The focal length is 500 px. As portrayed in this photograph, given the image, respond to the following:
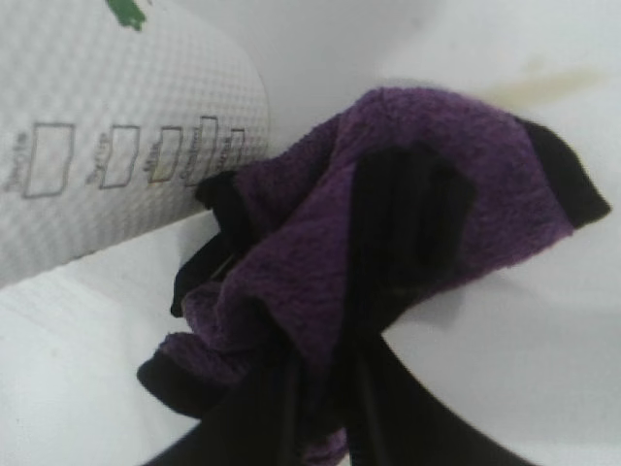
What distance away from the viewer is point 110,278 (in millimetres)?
172

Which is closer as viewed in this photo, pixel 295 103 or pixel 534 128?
pixel 534 128

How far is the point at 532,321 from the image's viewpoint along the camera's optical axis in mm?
117

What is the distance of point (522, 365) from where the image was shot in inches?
4.67

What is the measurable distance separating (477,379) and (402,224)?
0.151 ft

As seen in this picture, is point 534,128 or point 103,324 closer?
point 534,128

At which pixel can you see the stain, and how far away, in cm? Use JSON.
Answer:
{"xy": [553, 87], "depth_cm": 11.1}

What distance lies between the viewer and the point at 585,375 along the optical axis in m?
0.113

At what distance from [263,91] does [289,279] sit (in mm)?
57

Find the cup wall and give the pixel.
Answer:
(97, 126)

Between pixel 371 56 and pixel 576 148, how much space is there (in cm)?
5.3

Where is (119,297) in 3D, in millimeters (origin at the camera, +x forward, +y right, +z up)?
(171, -66, -26)

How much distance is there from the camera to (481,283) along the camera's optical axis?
0.397 feet

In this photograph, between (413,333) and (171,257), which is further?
(171,257)

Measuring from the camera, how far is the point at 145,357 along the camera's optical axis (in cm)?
16.9

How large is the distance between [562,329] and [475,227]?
0.031 metres

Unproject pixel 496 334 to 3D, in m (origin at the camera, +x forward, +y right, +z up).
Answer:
(0.120, 0.044, -0.027)

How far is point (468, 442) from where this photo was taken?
0.219 ft

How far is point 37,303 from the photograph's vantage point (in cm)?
18.9

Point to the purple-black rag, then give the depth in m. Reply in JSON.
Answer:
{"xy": [388, 243], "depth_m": 0.107}
